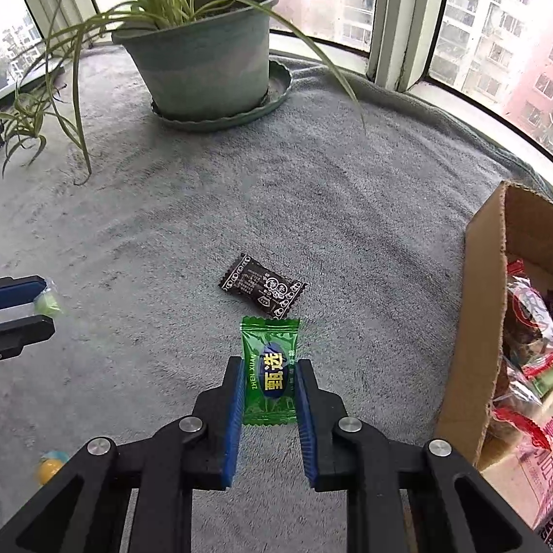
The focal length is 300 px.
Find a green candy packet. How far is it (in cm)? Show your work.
Position in the image: (267, 338)
Opposite edges: (266, 424), (270, 319)
Size in pixels = √((270 - 266)² + (424 - 319)²) = 105 px
True size ≈ 4.5 cm
Distance = focal length · true size / size in pixels = 300 · 4.5 / 105 = 12.9 cm
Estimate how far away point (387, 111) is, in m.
0.251
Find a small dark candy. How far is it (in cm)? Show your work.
Position in the image: (273, 292)
Opposite edges: (252, 302), (270, 270)
Size in pixels = √((270 - 252)² + (302 - 270)²) = 37 px
True size ≈ 2.3 cm
Distance = focal length · true size / size in pixels = 300 · 2.3 / 37 = 18.6 cm
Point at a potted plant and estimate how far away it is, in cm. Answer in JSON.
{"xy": [197, 49], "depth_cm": 17.0}
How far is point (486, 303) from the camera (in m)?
0.131
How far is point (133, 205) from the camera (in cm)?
22.9
